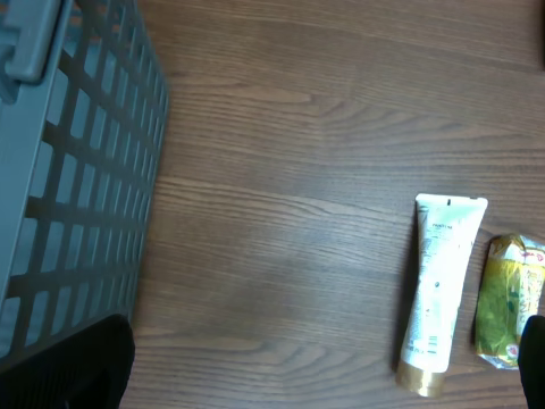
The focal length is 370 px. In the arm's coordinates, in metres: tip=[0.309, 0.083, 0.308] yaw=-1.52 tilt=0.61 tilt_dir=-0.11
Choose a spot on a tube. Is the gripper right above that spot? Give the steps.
Tube: pixel (449, 214)
Where the gripper would land: (286, 276)
Offset right in the picture ~ 0.173 m
Offset up in the picture ~ 0.070 m
Picture right, in the arm's axes = (cos(yaw), sin(yaw)) = (cos(-1.52), sin(-1.52)) = (0.051, -0.999)
Picture up, in the arm's axes = (-sin(yaw), cos(yaw)) = (0.999, 0.051)
Move = offset right * picture right + offset up * picture up = 0.173 * (0.051, -0.999) + 0.070 * (0.999, 0.051) = (0.079, -0.169) m
Goal = tip + move = (0.309, 0.083) + (0.079, -0.169) = (0.388, -0.086) m
Length of the move = sqrt(0.079**2 + (-0.169)**2) = 0.187 m
Lined up (within 0.02 m)? 0.187 >= 0.02, so no
